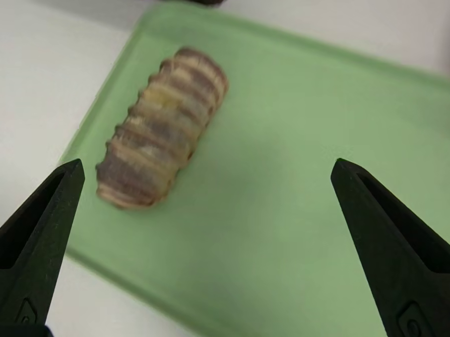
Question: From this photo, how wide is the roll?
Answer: My estimate is 6.8 centimeters.

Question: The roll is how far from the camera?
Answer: Estimated at 26.5 centimeters.

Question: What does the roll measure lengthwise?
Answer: Around 14.9 centimeters long.

